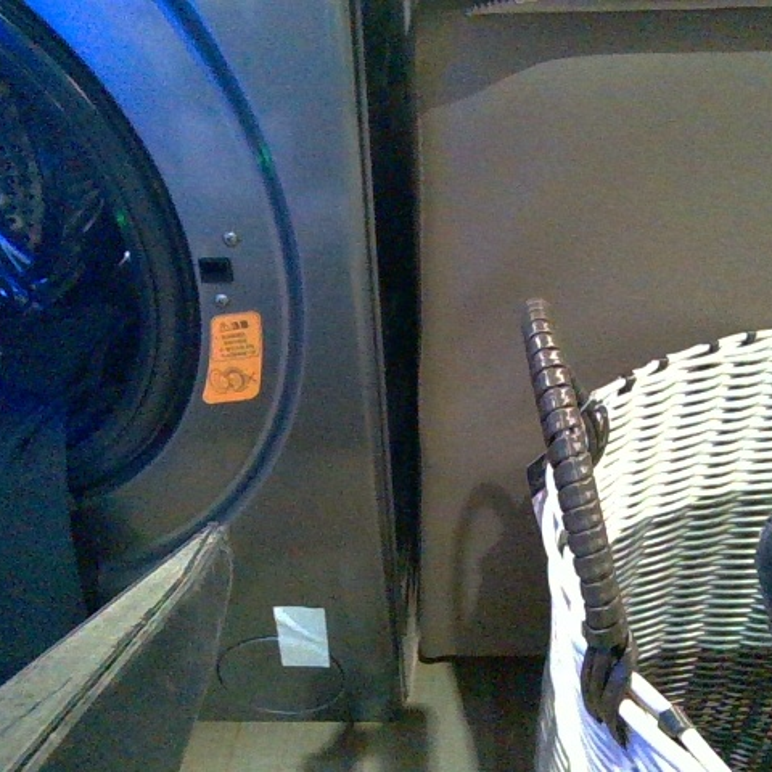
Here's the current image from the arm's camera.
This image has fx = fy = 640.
- left or right from the fingertips to the machine near column 314, row 322: Left.
- fingertips to the porthole near column 163, row 362: 0.357 m.
- the machine near column 314, row 322 range from camera: 0.378 m.
- remaining gripper advance to the dark wrapped handle near column 562, row 481: 0.081 m.
- the dark wrapped handle near column 562, row 481 sideways correction: 0.033 m right.
- the woven basket near column 748, row 436 lateral side vs the fingertips: Right.
